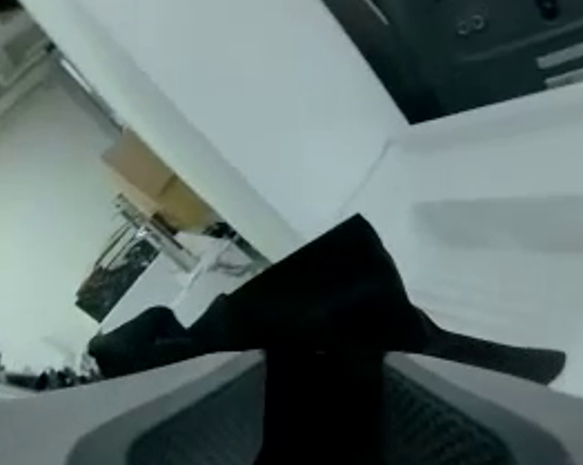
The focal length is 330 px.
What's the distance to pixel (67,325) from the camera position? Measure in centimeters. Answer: 283.2 centimeters
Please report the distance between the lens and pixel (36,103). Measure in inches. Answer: 112.0 inches
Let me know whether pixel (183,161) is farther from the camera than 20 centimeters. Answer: Yes
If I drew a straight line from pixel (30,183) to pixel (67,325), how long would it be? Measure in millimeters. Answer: 1357 millimeters
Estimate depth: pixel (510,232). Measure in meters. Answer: 0.256 meters
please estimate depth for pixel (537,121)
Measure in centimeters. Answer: 25.7 centimeters
